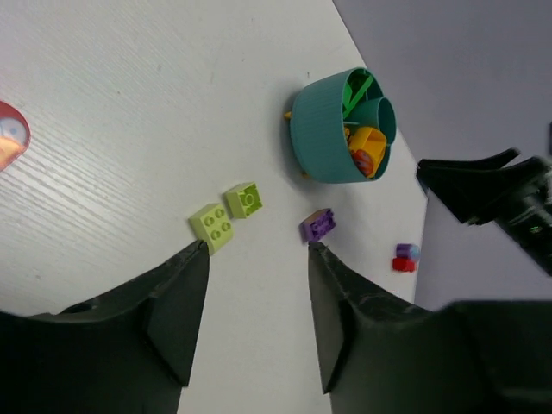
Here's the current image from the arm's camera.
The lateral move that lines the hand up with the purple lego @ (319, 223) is 75 mm right.
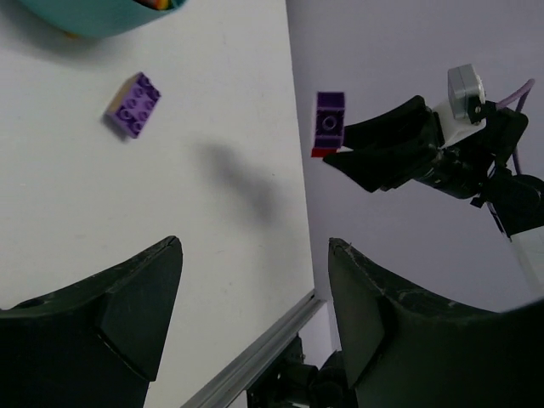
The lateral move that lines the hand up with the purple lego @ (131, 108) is 123 mm left.
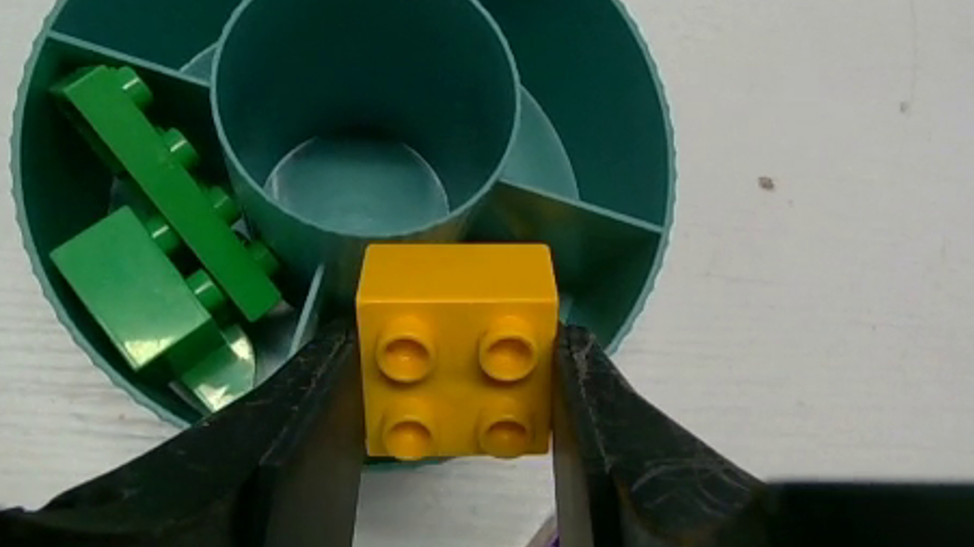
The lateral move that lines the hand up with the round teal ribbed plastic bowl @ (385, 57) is 22 mm left.
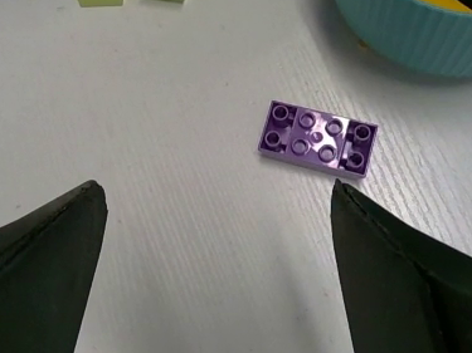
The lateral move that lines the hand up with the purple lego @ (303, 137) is 43 mm right.
